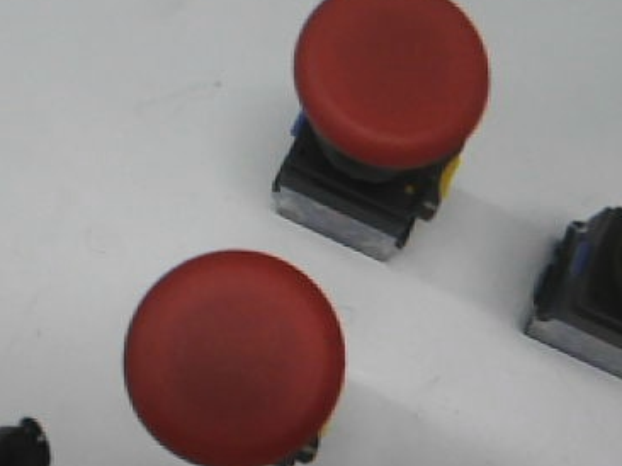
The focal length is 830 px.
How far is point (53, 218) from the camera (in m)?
0.221
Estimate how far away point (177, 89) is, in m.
0.233
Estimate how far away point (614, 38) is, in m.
0.252
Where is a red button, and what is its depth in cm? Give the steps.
Location: (235, 358)
Opposite edges: (124, 359), (344, 359)
Apparent span = 344 - 124 = 220 px
True span ≈ 3.8 cm
Depth = focal length · true span / apparent span = 830 · 3.8 / 220 = 14.3 cm
